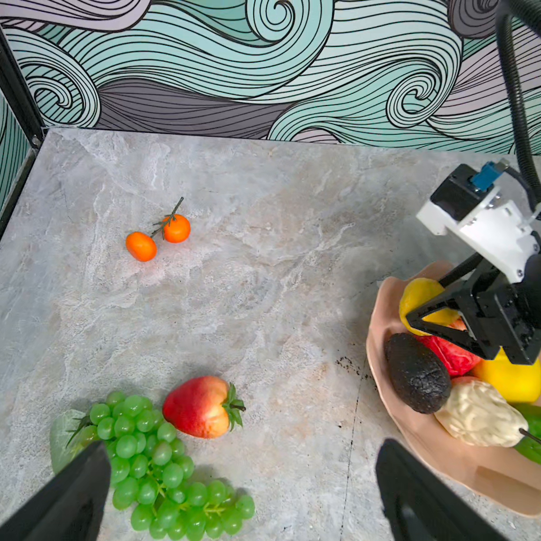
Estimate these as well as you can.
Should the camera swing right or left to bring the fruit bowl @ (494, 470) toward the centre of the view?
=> Right.
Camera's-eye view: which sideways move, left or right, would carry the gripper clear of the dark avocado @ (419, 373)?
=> Left.
